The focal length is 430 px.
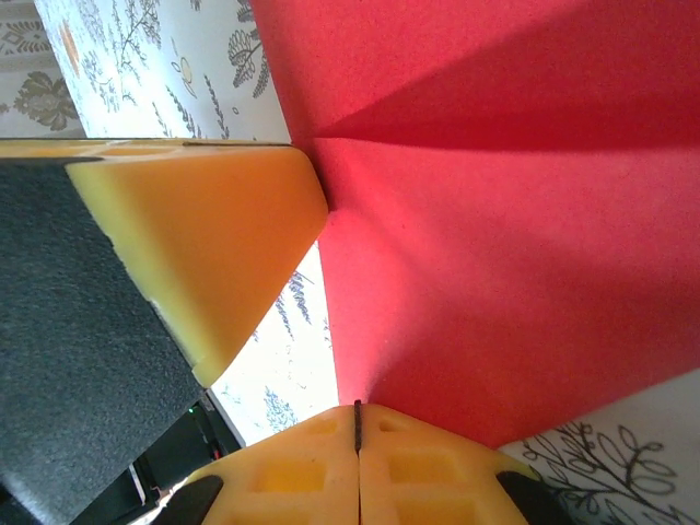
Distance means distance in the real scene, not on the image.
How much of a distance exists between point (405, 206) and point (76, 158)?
0.146ft

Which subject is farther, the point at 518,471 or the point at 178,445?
the point at 178,445

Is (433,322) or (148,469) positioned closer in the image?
(433,322)

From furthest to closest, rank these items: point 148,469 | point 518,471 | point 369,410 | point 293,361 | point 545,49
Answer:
point 148,469 > point 293,361 > point 369,410 > point 518,471 > point 545,49

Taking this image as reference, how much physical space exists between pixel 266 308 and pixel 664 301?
53mm

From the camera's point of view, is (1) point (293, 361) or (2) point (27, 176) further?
(1) point (293, 361)

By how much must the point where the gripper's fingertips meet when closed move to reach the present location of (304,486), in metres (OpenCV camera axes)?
(-0.009, 0.000, -0.026)

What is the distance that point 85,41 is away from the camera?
253 millimetres

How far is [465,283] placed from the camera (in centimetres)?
6.1

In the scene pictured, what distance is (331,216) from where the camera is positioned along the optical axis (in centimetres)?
8.4

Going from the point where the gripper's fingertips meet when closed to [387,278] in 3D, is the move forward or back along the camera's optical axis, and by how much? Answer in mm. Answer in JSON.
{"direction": "back", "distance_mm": 17}

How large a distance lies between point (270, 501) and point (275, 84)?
0.073 meters

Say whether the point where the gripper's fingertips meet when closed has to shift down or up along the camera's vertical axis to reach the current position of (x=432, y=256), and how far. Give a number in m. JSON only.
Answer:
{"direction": "up", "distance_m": 0.036}

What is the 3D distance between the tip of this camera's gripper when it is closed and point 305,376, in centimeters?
4.6

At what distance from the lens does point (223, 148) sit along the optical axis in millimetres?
72

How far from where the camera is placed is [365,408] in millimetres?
87

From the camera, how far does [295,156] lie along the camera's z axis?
7.7 centimetres

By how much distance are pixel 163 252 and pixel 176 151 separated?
0.064 feet

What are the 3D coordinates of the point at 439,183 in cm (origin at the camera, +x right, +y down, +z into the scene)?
(1.2, -1.1, 5.8)

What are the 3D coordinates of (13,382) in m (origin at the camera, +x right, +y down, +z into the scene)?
(-0.044, 0.016, 0.055)

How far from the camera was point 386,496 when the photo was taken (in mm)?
57

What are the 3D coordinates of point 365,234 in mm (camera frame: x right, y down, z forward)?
(2, -5, 77)

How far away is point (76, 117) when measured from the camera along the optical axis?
1.771 ft

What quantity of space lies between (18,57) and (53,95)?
0.048m

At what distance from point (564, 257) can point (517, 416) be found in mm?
27

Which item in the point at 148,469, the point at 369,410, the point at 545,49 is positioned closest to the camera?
the point at 545,49

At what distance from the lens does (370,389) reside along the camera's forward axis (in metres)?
0.098
